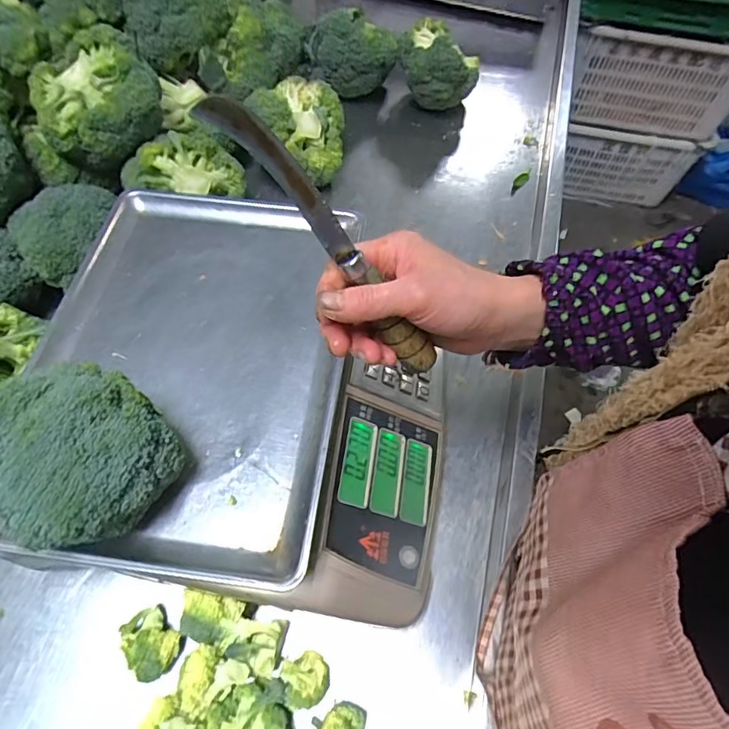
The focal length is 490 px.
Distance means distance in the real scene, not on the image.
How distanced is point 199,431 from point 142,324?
0.12 m

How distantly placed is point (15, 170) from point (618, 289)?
55.7 centimetres

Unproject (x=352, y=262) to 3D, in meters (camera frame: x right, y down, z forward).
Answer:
(-0.007, -0.061, 0.298)

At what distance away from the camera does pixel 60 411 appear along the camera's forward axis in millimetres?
280

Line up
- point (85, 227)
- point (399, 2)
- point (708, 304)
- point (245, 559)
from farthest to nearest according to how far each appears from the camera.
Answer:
point (399, 2) → point (85, 227) → point (245, 559) → point (708, 304)

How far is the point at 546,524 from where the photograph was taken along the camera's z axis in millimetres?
260

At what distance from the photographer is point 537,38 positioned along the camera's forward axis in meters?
0.86

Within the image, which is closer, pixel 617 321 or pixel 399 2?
pixel 617 321

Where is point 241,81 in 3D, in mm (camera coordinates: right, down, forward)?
(-147, -336, 589)

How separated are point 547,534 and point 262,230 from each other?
0.36 meters

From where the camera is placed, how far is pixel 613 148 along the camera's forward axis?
5.038 ft

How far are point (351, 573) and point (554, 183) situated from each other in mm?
1586

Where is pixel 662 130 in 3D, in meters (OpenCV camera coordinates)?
(0.892, -0.701, 1.480)

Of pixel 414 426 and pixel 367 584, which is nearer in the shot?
pixel 367 584

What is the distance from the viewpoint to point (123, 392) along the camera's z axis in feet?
1.02

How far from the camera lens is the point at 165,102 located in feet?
1.99

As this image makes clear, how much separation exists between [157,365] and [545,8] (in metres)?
0.91

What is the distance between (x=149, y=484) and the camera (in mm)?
308

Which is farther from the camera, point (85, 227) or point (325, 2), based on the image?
point (325, 2)

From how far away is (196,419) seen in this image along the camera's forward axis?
384 millimetres

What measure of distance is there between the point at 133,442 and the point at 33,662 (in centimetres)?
25.1

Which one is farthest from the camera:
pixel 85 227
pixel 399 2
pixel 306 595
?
pixel 399 2

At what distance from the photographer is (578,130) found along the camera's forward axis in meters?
1.51
